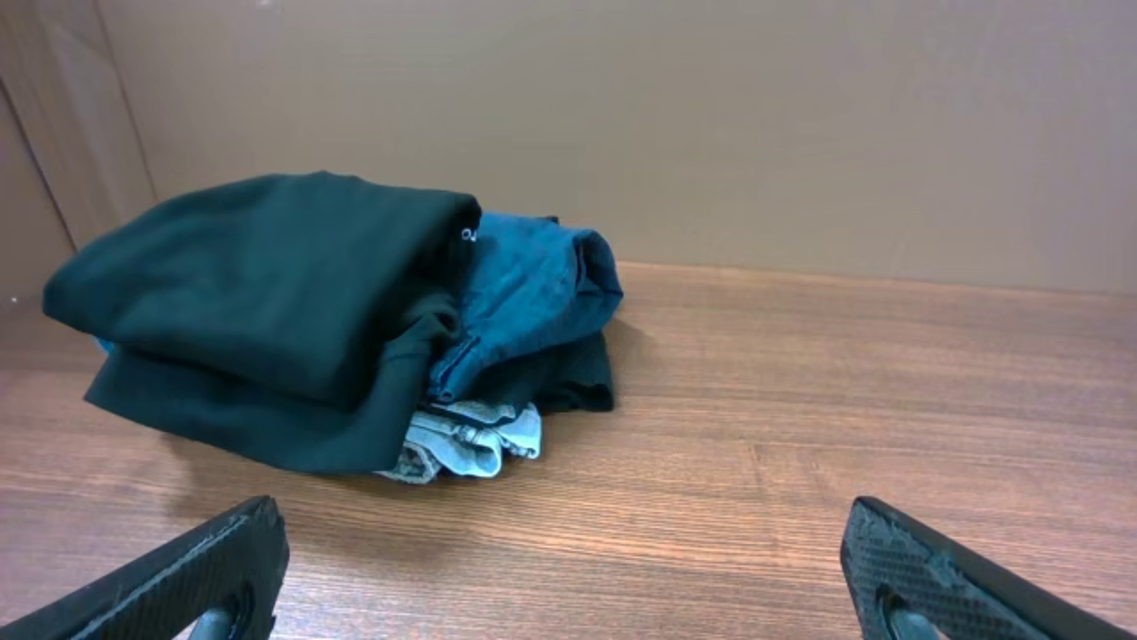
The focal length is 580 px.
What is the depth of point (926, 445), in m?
0.375
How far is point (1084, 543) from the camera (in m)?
0.310
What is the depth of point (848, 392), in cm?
42.4
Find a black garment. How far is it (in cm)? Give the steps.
Location: (267, 292)
Endpoints: (50, 280), (443, 342)
Size in pixels = √((443 - 50)² + (342 - 280)²) = 398 px
Physical size ≈ 21.4 cm
Distance = focal length × physical size / size in pixels = 580 × 21.4 / 398 = 31.2 cm
